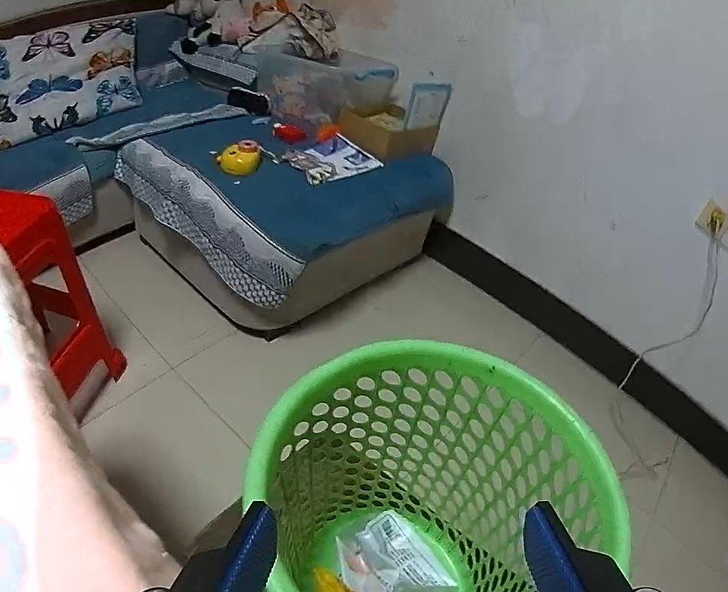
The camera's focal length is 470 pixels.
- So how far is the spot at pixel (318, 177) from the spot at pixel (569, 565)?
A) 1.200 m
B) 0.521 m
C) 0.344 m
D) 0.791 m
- A
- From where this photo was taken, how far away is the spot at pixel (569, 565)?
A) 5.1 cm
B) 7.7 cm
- B
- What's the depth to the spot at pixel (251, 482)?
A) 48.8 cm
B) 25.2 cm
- B
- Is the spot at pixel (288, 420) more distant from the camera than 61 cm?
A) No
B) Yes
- A
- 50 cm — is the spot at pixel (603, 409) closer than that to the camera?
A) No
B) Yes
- A
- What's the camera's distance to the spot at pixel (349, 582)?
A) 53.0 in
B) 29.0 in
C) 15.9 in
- C
